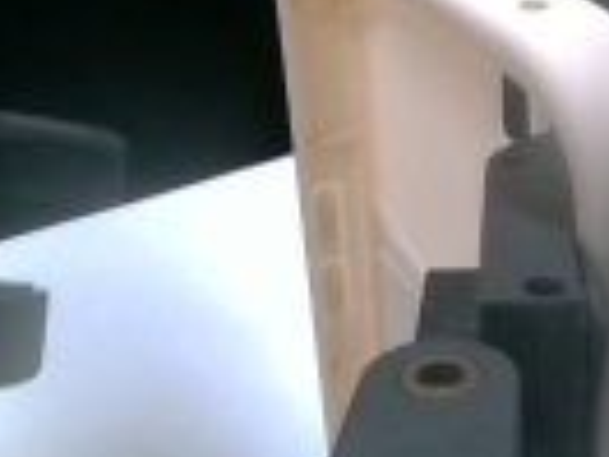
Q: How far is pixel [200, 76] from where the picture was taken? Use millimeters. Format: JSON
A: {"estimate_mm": 1576}
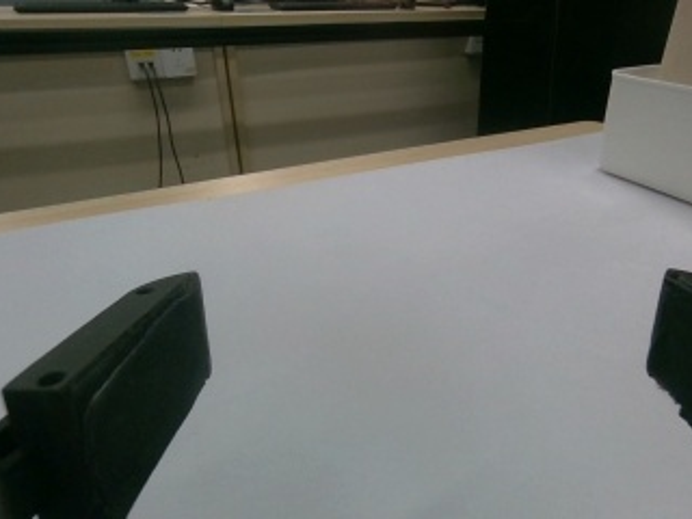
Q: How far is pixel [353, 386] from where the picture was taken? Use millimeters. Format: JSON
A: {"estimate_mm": 224}
